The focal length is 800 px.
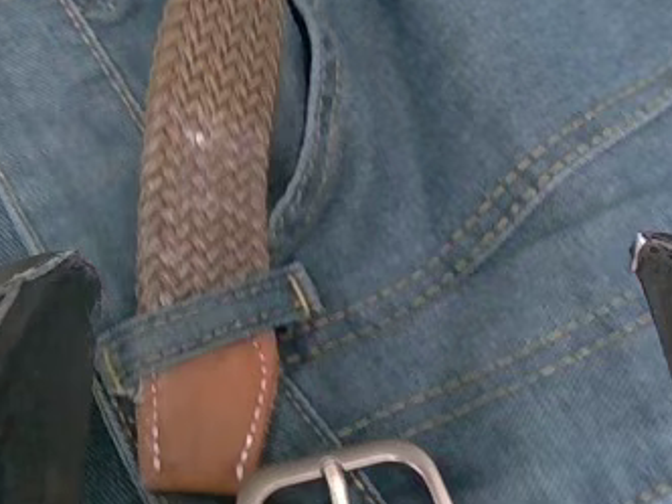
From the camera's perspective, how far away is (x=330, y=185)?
178 mm

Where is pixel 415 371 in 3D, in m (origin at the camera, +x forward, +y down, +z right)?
(0.167, 0.024, 0.016)

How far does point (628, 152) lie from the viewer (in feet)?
0.64

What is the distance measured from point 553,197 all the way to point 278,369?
0.259 feet

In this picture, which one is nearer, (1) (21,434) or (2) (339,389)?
(1) (21,434)

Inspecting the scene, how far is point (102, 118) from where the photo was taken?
0.594 feet

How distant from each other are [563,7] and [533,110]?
3.6cm

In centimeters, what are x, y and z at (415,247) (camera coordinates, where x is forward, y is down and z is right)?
(17.9, -0.1, 1.8)

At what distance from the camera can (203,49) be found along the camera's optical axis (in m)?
0.16

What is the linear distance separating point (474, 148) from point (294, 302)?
0.07 metres

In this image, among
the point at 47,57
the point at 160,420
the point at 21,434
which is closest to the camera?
the point at 21,434

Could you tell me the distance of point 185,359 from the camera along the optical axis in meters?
0.14

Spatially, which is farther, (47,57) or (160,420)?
(47,57)

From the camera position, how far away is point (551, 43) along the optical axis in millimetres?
206

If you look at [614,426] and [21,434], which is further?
[614,426]

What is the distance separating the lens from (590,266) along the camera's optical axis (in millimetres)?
177

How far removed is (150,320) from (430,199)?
0.238ft

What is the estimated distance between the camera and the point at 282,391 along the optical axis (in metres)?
0.16

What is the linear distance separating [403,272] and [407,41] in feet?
0.21

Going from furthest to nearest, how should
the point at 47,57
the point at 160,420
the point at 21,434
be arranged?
the point at 47,57 > the point at 160,420 > the point at 21,434

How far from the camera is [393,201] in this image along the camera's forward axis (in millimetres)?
183

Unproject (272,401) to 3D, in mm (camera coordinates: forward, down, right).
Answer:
(148, 27, -12)

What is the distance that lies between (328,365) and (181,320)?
3.6 cm
